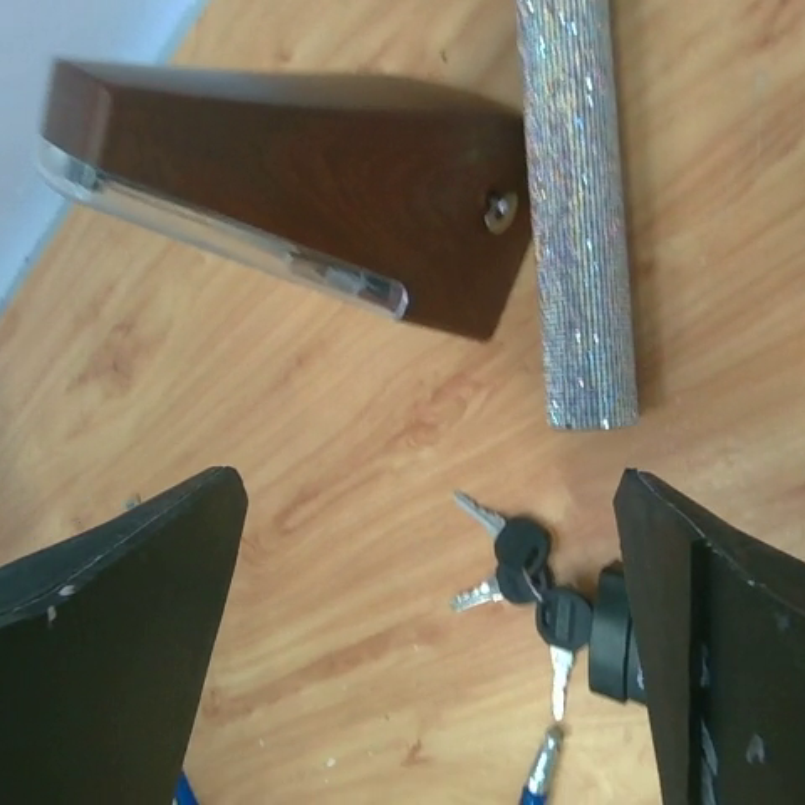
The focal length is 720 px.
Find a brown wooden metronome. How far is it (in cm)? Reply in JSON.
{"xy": [334, 176], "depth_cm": 25.8}
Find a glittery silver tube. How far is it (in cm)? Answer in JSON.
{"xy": [567, 49], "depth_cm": 28.5}
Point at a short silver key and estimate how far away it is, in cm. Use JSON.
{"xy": [562, 658], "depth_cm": 34.1}
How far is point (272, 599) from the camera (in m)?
0.478
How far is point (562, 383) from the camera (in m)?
0.300
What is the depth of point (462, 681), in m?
0.383
